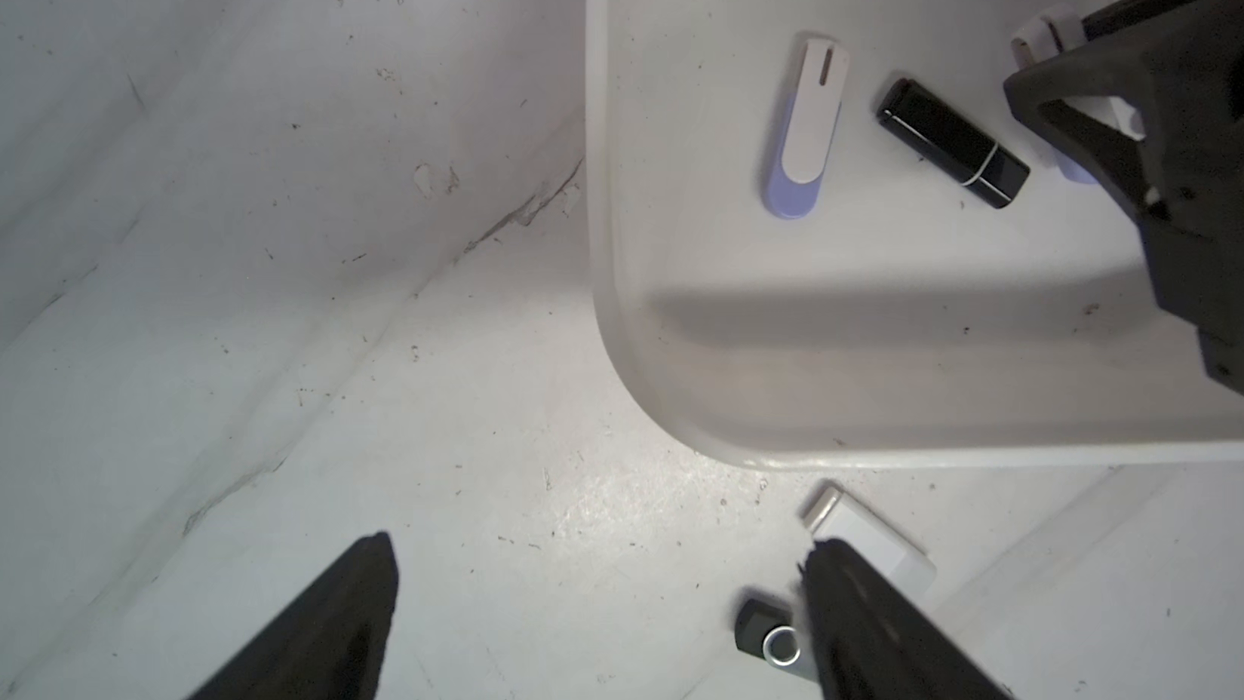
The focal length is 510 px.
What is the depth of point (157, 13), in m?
0.18
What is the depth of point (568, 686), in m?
0.21
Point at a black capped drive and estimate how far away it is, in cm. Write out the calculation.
Location: (953, 152)
Opposite edges: (886, 94), (1017, 192)
Size in pixels = √((1017 - 886)² + (192 - 94)²) = 164 px
Actual size ≈ 5.8 cm
Distance from the camera = focal length · actual size / size in pixels = 510 · 5.8 / 164 = 18.0 cm
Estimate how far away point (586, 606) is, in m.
0.20
